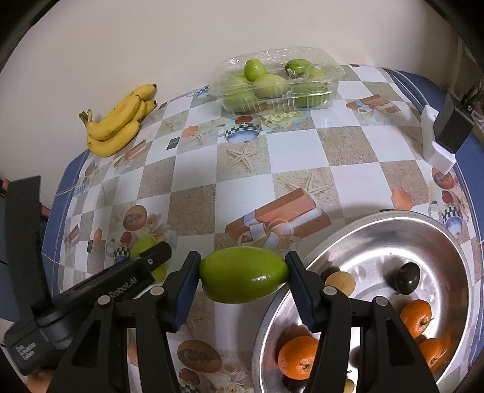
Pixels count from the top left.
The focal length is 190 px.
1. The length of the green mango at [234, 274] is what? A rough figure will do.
51 mm
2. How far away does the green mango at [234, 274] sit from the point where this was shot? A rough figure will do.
96 mm
